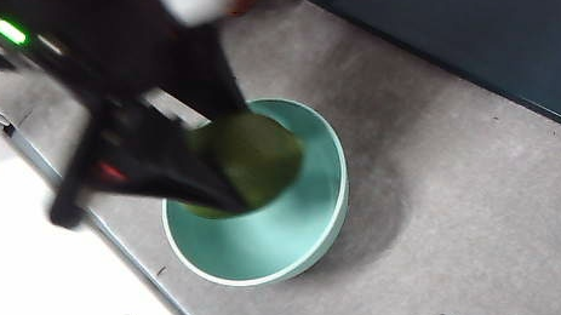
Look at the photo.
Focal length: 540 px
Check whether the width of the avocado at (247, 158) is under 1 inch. no
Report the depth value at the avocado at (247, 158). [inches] 10.7 inches
